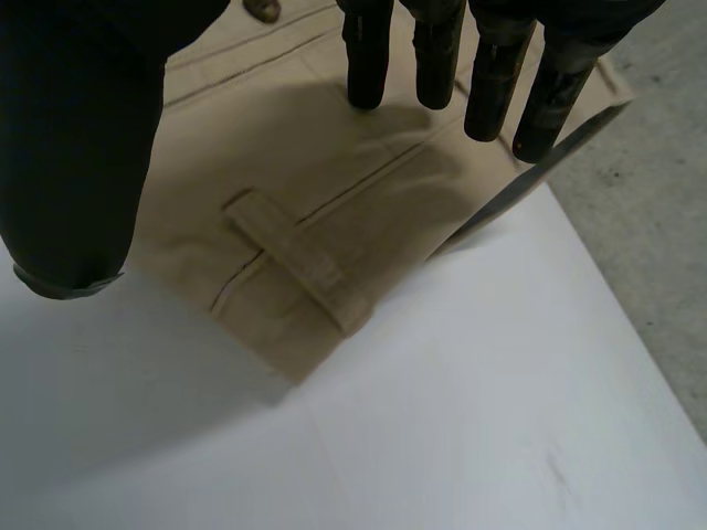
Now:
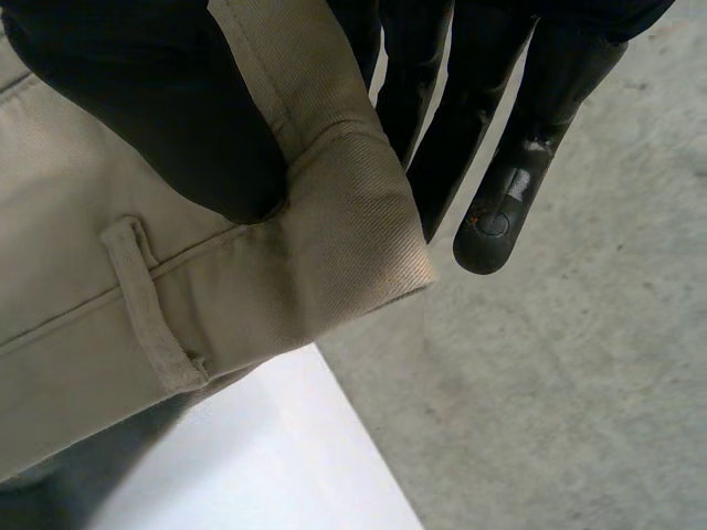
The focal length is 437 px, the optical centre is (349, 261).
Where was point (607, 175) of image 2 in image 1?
out of view
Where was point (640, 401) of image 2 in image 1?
out of view
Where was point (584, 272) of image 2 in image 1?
out of view
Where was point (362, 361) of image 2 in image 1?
[635, 241]
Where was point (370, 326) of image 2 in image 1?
[652, 196]
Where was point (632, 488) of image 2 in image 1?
out of view
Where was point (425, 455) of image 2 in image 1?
out of view
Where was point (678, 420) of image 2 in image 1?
out of view
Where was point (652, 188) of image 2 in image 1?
out of view
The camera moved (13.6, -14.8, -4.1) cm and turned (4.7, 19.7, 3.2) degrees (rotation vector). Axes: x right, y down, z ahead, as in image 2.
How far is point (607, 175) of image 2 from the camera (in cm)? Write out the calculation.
Match in image 1: out of view, so can't triangulate
Depth ≈ 55.1 cm
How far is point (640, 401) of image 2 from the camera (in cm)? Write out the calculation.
Match in image 1: out of view, so can't triangulate
Depth ≈ 54.9 cm
